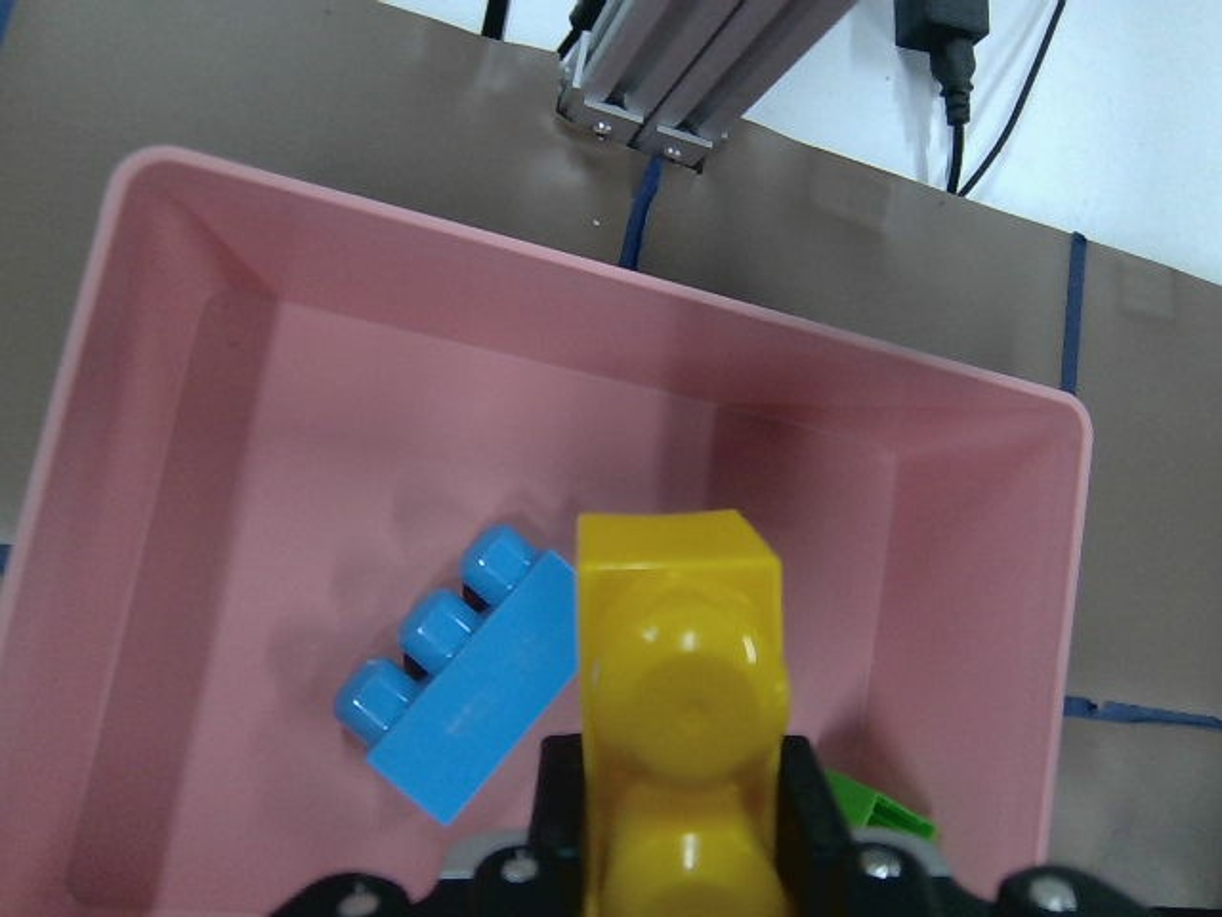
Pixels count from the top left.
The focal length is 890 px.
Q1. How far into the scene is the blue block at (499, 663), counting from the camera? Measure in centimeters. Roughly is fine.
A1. Seen from the camera, the blue block at (499, 663) lies at a depth of 32 centimeters.

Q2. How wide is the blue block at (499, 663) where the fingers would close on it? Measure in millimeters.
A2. In reality, the blue block at (499, 663) is 58 millimeters wide.

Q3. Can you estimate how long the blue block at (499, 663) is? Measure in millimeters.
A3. The length of the blue block at (499, 663) is about 95 millimeters.

